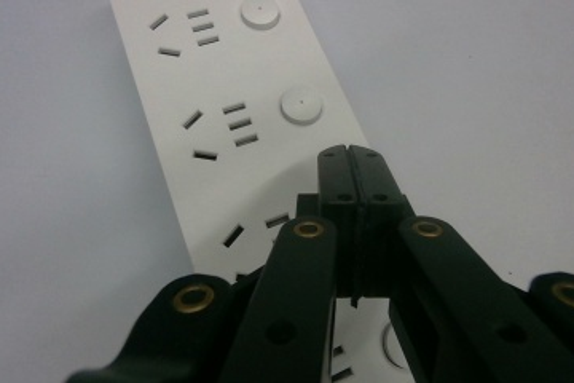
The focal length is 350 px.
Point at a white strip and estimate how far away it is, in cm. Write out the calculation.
Location: (225, 120)
Opposite edges: (156, 145), (340, 88)
Size in the image = √((340 − 156)² + (145 − 88)²) = 193 px
True size ≈ 6.8 cm
Depth = focal length × true size ÷ size in the image = 350 × 6.8 ÷ 193 = 12.3 cm
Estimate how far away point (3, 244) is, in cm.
12.7
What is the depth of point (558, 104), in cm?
17.6
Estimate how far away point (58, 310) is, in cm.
12.3
